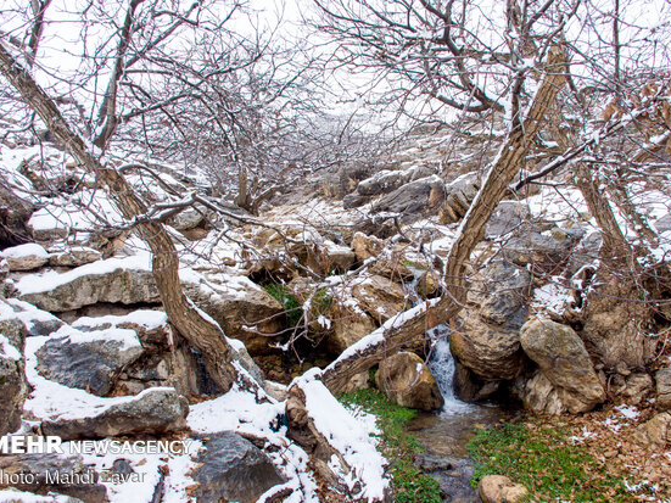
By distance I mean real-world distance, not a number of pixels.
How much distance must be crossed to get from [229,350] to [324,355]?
2.98m

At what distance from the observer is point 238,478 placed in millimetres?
3275

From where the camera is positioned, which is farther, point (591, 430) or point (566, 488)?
point (591, 430)

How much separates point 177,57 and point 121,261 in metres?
2.96

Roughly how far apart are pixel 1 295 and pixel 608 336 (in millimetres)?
7598

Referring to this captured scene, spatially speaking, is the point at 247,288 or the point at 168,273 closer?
the point at 168,273

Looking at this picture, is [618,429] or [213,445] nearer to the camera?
[213,445]

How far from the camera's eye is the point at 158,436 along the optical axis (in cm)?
357

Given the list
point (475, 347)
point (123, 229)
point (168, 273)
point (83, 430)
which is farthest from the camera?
point (475, 347)

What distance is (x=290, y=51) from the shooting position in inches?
180

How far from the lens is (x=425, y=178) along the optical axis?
37.2 feet

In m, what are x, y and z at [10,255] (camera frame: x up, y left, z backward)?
(-0.05, 4.36, -5.46)

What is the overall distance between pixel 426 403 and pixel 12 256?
6.12 meters

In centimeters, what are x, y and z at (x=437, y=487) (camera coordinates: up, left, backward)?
(-253, -110, -430)

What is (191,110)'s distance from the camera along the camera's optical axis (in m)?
4.53

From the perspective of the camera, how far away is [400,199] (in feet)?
35.9

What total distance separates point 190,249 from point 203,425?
1.96 meters

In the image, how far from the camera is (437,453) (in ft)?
16.1

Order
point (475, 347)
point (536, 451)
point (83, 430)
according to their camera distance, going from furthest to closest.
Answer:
point (475, 347), point (536, 451), point (83, 430)

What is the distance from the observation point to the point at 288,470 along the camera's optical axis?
3538 mm

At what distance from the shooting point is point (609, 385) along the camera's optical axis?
17.3 ft

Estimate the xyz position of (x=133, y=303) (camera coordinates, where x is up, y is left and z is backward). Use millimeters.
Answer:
(-719, 2774, -5571)

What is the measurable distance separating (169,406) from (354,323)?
138 inches
